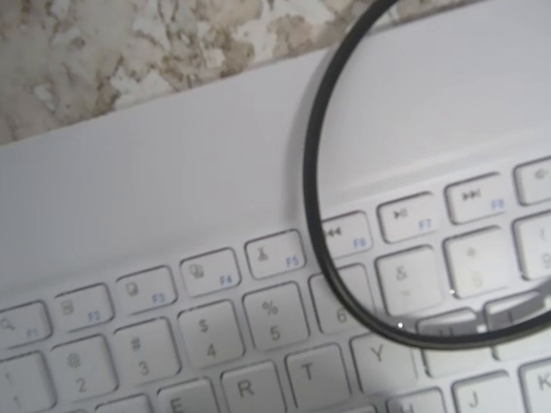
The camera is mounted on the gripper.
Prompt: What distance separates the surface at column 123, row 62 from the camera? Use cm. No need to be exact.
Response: 10 centimetres

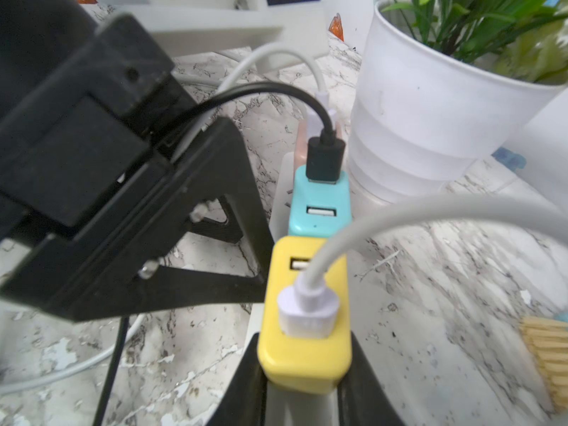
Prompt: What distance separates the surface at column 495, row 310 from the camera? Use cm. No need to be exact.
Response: 17 centimetres

